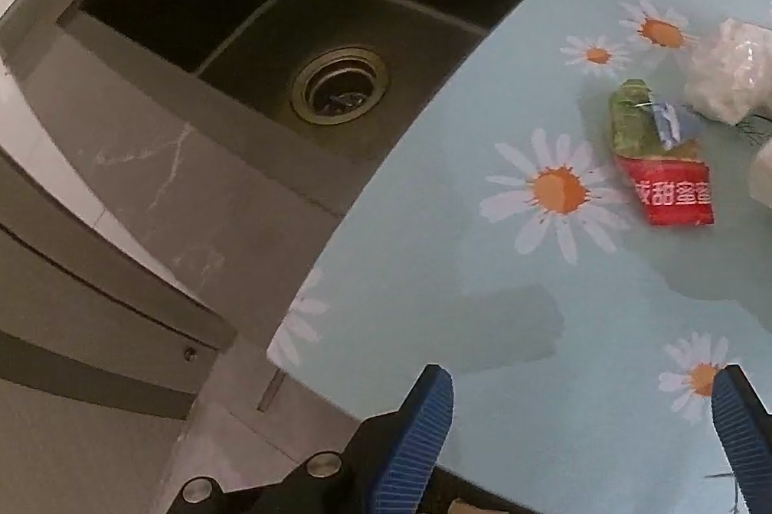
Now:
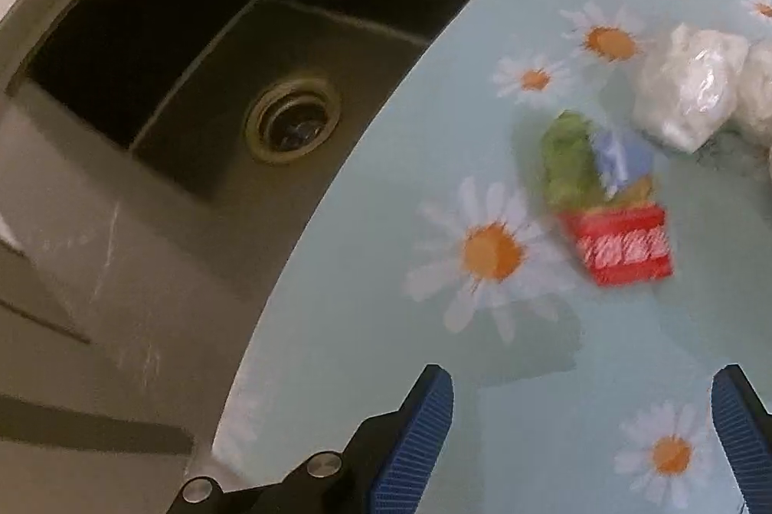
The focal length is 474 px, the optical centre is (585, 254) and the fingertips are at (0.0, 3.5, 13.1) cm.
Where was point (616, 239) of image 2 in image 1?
[670, 186]
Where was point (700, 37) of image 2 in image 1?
[744, 29]
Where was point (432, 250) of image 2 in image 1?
[506, 183]
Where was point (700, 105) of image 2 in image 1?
[742, 85]
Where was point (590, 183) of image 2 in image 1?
[650, 137]
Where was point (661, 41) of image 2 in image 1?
[712, 31]
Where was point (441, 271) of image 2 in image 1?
[515, 201]
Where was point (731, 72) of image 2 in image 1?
[769, 60]
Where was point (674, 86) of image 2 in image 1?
[721, 66]
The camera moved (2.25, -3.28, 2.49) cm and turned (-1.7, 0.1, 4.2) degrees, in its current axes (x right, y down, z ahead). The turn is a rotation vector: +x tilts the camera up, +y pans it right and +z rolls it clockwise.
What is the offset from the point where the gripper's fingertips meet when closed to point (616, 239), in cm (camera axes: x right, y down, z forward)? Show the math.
In image 1: (670, 186)
Lens distortion: small
With the camera's turn undone = (670, 186) rotated by (1.7, -0.1, -4.2) degrees = (664, 166)
Disparity in y = 166 − 239 = -73 px
Pixels from centre = 166 − 254 = -88 px
Depth = (focal length × move down − pixels from centre × move ahead) ÷ disparity = (474 × (-3.28) − (-88) × 2.49) ÷ (-73) = (-1554.72 − (-219.12)) ÷ (-73) = -1335.6 ÷ (-73) = 18.3 cm
Right of the camera = (x − centre x) × depth ÷ focal length = (616 − 585) × 18.3 ÷ 474 = 1.2 cm
Down from the camera = (y − centre y) × depth ÷ focal length = (239 − 254) × 18.3 ÷ 474 = -0.6 cm
Offset = (right, down, depth) − fingertips = (1.2, -0.6, 18.3) − (0.0, 3.5, 13.1) = (1.2, -4.1, 5.2) cm
Between the fingers? no
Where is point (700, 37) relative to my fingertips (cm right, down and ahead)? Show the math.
In image 1: (744, 29)
Lens distortion: too large to triangulate
Depth by eye ≈ 17.7 cm
Right of the camera ≈ 4.7 cm
Down from the camera ≈ -9.0 cm
Offset = (right, down, depth) − fingertips = (4.7, -9.0, 17.7) − (0.0, 3.5, 13.1) = (4.7, -12.5, 4.6) cm
Between the fingers? no
